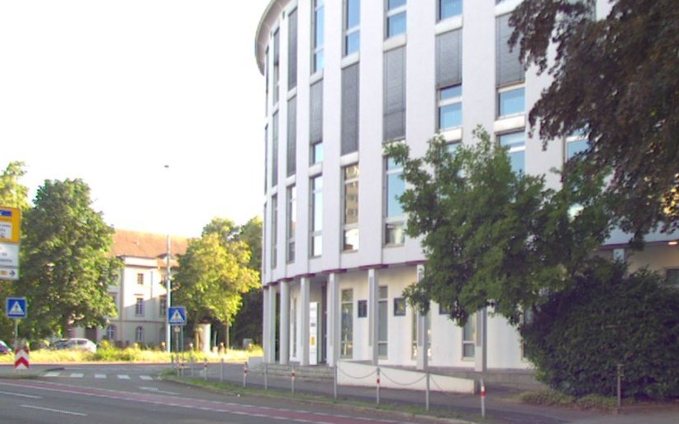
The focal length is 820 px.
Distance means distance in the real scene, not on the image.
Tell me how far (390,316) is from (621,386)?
13.2 m

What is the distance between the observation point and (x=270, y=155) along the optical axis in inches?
1511

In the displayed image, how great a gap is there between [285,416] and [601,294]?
7569mm

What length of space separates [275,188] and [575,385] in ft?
67.9

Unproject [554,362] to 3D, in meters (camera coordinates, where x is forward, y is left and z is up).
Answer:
(18.93, -5.12, -3.44)

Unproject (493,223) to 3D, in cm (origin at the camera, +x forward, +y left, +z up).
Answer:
(1771, -336, -25)

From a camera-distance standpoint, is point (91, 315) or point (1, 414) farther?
point (91, 315)

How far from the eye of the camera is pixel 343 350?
1297 inches

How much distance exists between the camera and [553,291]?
20.6 m

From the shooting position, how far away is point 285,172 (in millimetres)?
35773

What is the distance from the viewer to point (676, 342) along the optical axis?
17581mm

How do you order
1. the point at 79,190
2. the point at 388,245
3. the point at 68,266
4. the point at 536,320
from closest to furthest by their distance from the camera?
the point at 536,320, the point at 388,245, the point at 68,266, the point at 79,190

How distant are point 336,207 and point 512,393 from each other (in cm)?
1262

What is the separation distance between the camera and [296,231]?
126 feet

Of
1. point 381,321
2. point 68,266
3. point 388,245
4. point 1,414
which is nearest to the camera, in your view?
point 1,414

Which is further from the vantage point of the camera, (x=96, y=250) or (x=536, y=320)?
(x=96, y=250)

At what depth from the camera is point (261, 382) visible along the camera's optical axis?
29553 millimetres

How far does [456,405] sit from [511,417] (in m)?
2.02

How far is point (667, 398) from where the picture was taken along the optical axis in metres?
17.8

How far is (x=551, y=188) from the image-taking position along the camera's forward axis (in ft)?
67.3

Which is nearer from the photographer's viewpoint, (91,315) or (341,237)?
(341,237)

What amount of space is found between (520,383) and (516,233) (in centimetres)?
740

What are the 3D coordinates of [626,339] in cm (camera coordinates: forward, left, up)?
(1753, -632, -269)
